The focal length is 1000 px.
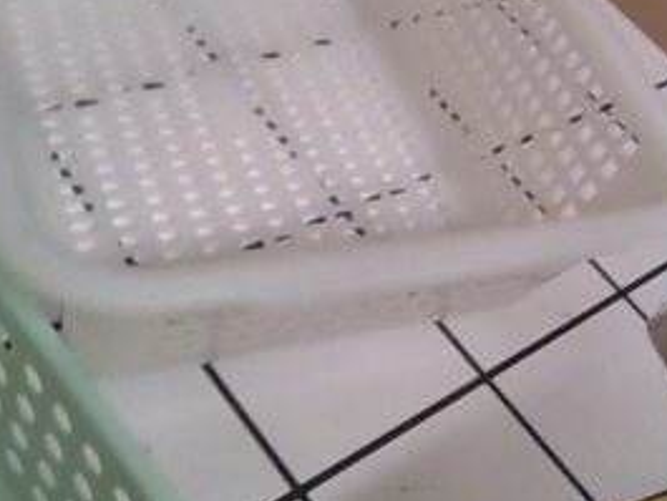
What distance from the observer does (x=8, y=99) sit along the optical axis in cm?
43.8

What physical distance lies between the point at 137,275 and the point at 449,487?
16.7 centimetres

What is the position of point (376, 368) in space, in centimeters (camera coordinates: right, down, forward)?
(1.8, 4.8, 40.5)

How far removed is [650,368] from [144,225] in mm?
233

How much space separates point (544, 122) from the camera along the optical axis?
1.446 feet

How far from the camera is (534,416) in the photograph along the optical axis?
1.347ft

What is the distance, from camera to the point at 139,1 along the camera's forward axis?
502 mm

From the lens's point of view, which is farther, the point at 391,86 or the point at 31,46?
the point at 391,86

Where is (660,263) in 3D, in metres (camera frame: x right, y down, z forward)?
(0.168, 0.007, 0.496)

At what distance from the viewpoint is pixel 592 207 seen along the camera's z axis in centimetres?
41.1

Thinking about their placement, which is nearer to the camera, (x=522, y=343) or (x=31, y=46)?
(x=522, y=343)

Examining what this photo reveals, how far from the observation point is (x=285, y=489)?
360 mm

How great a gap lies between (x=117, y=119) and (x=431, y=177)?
146 millimetres

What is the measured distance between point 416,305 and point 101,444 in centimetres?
15.5

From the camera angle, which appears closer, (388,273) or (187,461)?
(388,273)

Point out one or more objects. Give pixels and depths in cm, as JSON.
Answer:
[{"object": "white basket", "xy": [361, 288], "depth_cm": 29.4}]

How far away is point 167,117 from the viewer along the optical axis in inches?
17.99

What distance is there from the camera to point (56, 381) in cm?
27.4
